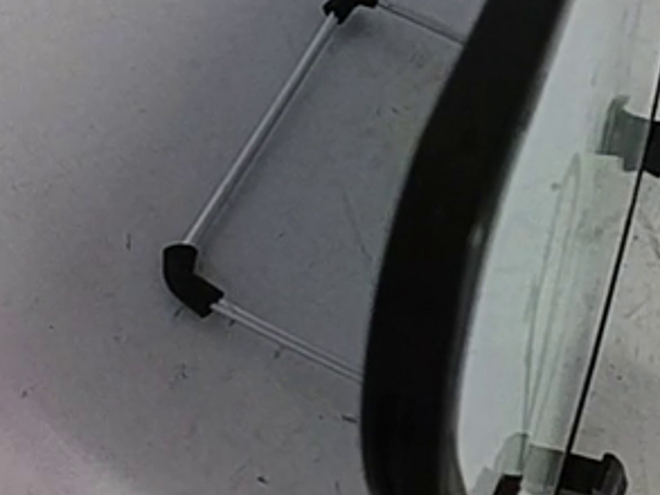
Depth to the spot at pixel x=154, y=165, please. In cm, please. Round it.

27 cm.

Depth to the spot at pixel x=602, y=471, please. In cm, please. Round it.

25 cm.

Depth to the spot at pixel x=161, y=289, please. In cm, please. Round it.

26 cm.

Depth to the spot at pixel x=163, y=253, please. In cm, please. Round it.

26 cm.

Depth to the spot at pixel x=143, y=415, please. In cm, please. Round it.

24 cm.

Depth to the spot at pixel x=273, y=23, please. In cm, please. Round it.

31 cm.

What depth does the camera see the spot at pixel x=64, y=95 at (cm)? Round it.

28 cm.

What's the distance between the spot at pixel x=154, y=165 and the spot at pixel x=64, y=95 (cm)? Round it.

5 cm.

